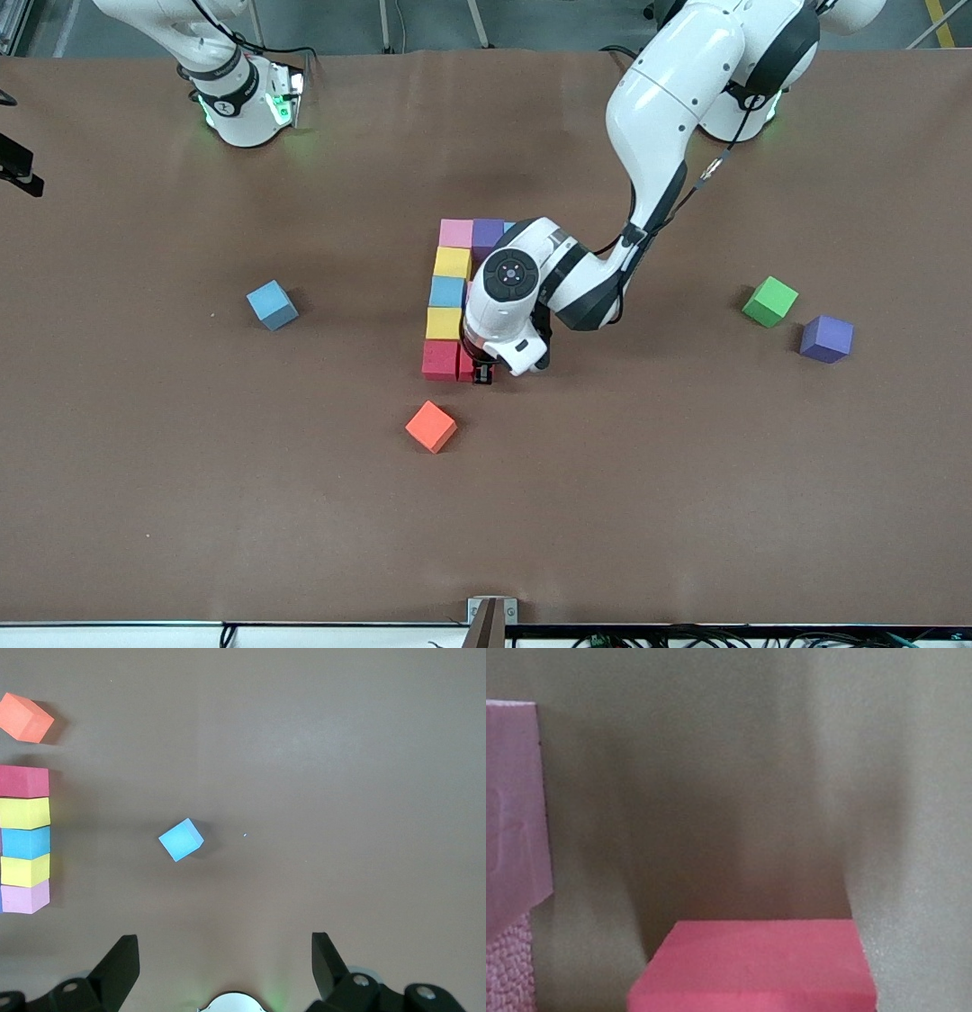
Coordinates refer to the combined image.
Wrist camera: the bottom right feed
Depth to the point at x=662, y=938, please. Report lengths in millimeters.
184mm
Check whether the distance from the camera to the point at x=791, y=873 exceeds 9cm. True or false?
true
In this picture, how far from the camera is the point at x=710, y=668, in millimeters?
160mm
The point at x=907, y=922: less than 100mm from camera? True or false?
false
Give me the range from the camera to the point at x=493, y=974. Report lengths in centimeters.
16.7cm
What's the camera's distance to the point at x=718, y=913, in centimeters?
18.0cm
